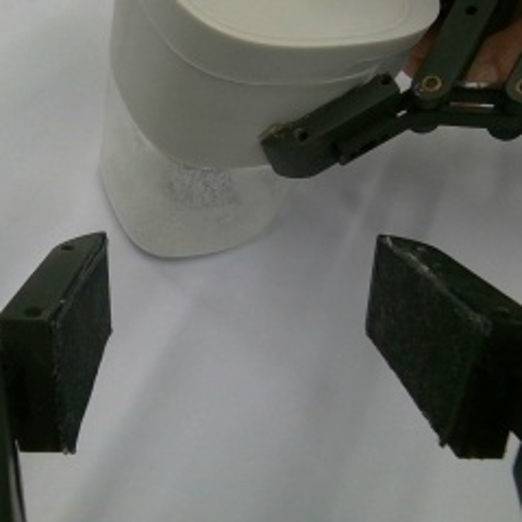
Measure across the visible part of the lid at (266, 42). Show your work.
True size ≈ 6.5 cm
Endpoints: (166, 42), (407, 42)
Size in pixels = 407 - 166 = 241 px
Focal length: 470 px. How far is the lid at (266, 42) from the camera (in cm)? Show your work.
Depth = focal length * true size / size in pixels = 470 * 6.5 / 241 = 12.7 cm
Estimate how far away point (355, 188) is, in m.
0.252
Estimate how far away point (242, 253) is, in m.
0.218
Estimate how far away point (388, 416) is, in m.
0.199
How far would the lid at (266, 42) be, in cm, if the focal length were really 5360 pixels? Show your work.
Depth = focal length * true size / size in pixels = 5360 * 6.5 / 241 = 144.6 cm
